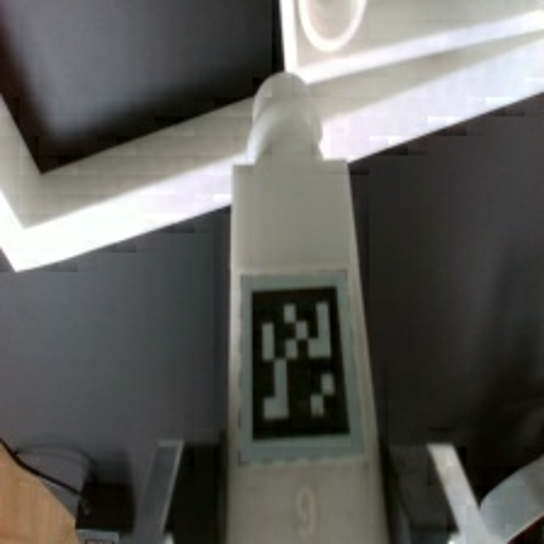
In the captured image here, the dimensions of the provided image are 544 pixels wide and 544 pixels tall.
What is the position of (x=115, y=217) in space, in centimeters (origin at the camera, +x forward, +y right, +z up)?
(23.8, -9.9, 1.8)

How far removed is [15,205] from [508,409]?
46.3 centimetres

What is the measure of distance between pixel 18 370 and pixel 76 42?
222 millimetres

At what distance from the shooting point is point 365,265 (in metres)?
0.310

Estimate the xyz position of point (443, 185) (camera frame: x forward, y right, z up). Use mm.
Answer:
(278, 121, 33)

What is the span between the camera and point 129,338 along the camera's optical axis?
34.2 centimetres

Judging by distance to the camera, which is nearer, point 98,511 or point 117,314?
point 117,314

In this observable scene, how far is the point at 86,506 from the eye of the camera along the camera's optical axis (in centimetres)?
44.6

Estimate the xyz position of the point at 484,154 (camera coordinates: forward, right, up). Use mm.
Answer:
(267, 145, 44)

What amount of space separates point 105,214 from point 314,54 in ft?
0.452

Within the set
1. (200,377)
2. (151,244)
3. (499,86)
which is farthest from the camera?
(200,377)

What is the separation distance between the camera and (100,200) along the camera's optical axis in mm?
235

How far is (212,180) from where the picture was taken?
22.9cm

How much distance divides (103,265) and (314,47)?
0.197m

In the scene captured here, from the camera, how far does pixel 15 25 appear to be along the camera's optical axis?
0.216 m

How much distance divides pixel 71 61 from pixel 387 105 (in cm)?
18.3

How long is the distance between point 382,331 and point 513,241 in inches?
4.36

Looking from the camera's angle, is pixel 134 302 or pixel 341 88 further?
pixel 134 302

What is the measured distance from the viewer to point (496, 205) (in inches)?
11.34

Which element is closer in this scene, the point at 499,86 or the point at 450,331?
the point at 499,86

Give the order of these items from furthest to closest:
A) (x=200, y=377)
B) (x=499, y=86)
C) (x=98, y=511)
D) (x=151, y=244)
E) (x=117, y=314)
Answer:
(x=98, y=511) > (x=200, y=377) > (x=117, y=314) > (x=151, y=244) > (x=499, y=86)

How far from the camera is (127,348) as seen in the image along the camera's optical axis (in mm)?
349

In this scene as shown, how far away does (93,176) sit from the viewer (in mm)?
246
